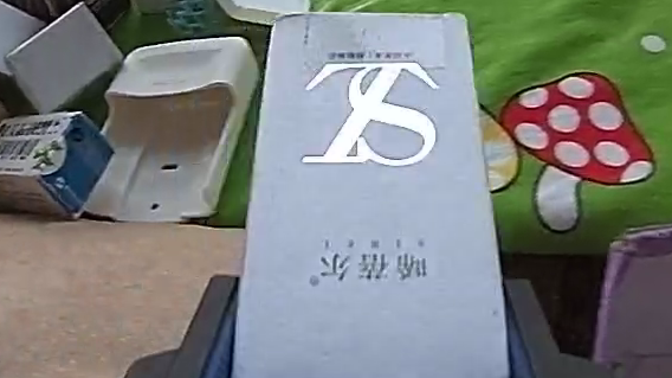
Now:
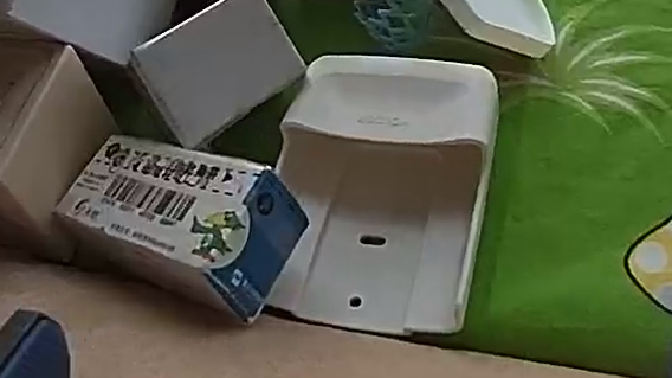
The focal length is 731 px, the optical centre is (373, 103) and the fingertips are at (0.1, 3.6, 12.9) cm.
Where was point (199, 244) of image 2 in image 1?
[35, 163]
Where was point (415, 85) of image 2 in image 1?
[191, 56]
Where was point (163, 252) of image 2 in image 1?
[17, 174]
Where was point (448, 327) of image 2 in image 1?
[206, 211]
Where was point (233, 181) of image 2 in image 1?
[59, 125]
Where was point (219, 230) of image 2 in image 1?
[47, 153]
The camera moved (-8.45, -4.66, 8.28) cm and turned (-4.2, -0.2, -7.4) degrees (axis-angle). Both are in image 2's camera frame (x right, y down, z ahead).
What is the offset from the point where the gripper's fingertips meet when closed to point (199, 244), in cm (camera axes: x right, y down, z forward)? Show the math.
Match in image 1: (35, 163)
Lens distortion: noticeable, but triangulation still works here
Corrected for the turn = (35, 163) rotated by (4.2, 0.2, 7.4) degrees = (37, 66)
Shift in y = 66 − 244 = -178 px
Pixels from centre = 66 − 103 = -37 px
Depth = (focal length × move down − pixels from centre × move ahead) / shift = (731 × (-4.66) − (-37) × 8.28) / (-178) = (-3406.46 − (-306.36)) / (-178) = -3100.1 / (-178) = 17.4 cm
Right of the camera ≈ -4.3 cm
Down from the camera ≈ 3.5 cm
From the fingertips = (right, down, depth) − fingertips = (-4.3, 3.5, 17.4) − (0.1, 3.6, 12.9) = (-4.4, -0.1, 4.5) cm
Would the fingertips close on that exact spot? no
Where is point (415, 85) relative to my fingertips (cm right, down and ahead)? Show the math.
Match in image 1: (191, 56)
Lens distortion: small
Corrected for the turn = (191, 56) rotated by (4.2, 0.2, 7.4) degrees = (203, -21)
Shift in x = 203 − 415 = -212 px
Pixels from centre = 203 − 373 = -170 px
Depth = (focal length × move right − pixels from centre × move ahead) / shift = (731 × (-8.45) − (-170) × 8.28) / (-212) = (-6176.95 − (-1407.6)) / (-212) = -4769.35 / (-212) = 22.5 cm
Right of the camera = (x − centre x) × depth / focal length = (415 − 373) × 22.5 / 731 = 1.3 cm
Down from the camera = (y − centre y) × depth / focal length = (85 − 103) × 22.5 / 731 = -0.6 cm
From the fingertips = (right, down, depth) − fingertips = (1.3, -0.6, 22.5) − (0.1, 3.6, 12.9) = (1.2, -4.2, 9.6) cm
Would the fingertips close on that exact spot? no
